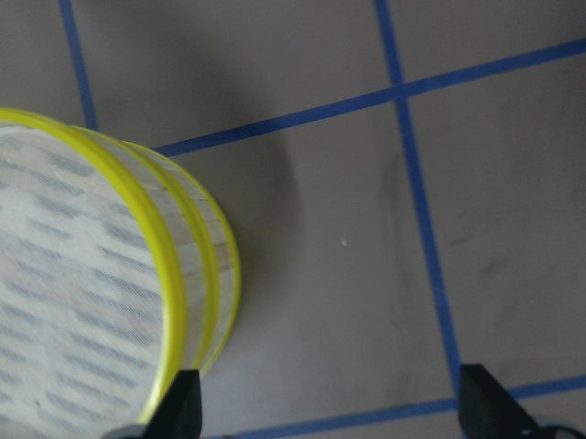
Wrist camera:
- the point at <374, 157> range from camera: 319 mm
- the point at <540, 330> z-depth: 309 mm
- the point at <91, 409> / the point at <345, 238> distance: 202 mm
